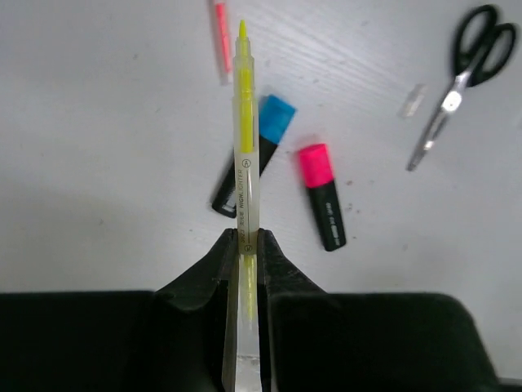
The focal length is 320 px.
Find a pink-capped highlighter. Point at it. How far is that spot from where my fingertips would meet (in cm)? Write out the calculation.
Where the fingertips would meet: at (250, 235), depth ≈ 14.9 cm
Pink-capped highlighter: at (314, 158), depth ≈ 26.9 cm
Forward = object depth - fingertip depth = 26.9 - 14.9 = 12.0 cm
Right of the fingertips ≈ 4.9 cm
Down from the fingertips ≈ -5.1 cm
Distance = √(forward² + right² + down²) = √(12.0² + 4.9² + (-5.1)²) = 13.9 cm
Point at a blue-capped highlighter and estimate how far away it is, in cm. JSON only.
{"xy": [276, 113], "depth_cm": 25.2}
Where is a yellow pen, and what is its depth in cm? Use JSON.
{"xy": [245, 104], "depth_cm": 11.6}
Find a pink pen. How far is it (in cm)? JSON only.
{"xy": [223, 37], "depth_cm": 23.4}
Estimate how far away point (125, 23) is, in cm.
21.8
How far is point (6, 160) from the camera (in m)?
0.223
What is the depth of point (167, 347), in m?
0.044
